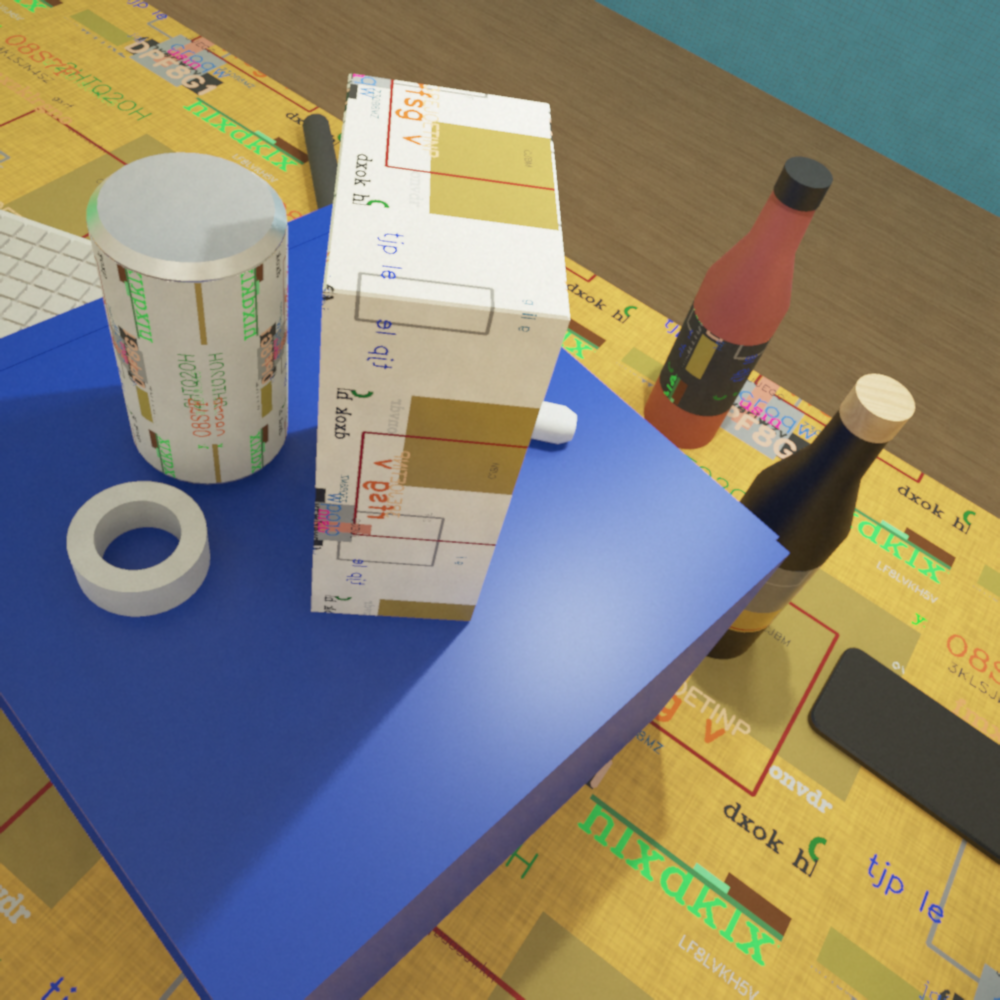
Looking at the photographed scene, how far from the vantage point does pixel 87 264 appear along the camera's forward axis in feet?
2.302

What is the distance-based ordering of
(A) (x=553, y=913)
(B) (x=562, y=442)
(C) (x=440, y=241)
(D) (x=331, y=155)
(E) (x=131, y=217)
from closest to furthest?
(C) (x=440, y=241) → (E) (x=131, y=217) → (B) (x=562, y=442) → (A) (x=553, y=913) → (D) (x=331, y=155)

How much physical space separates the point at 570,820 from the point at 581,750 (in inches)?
7.14

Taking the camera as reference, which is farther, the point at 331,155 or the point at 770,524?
the point at 331,155

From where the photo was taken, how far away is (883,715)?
61.1 cm

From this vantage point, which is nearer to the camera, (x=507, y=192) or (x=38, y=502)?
(x=507, y=192)

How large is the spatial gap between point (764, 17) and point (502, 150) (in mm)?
2684

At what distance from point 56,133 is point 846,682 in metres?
0.774

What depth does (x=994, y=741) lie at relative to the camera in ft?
2.019

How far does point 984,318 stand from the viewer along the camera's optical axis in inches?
88.89

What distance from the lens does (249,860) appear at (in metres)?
0.318

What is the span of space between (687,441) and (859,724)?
0.238m

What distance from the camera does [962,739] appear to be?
2.007ft

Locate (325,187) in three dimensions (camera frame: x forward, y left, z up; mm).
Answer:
(790, 147, 264)

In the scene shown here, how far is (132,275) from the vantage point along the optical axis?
0.306m

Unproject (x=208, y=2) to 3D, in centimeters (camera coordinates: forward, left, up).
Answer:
(243.9, 76.0, 129.6)

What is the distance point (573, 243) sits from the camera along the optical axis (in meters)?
2.141
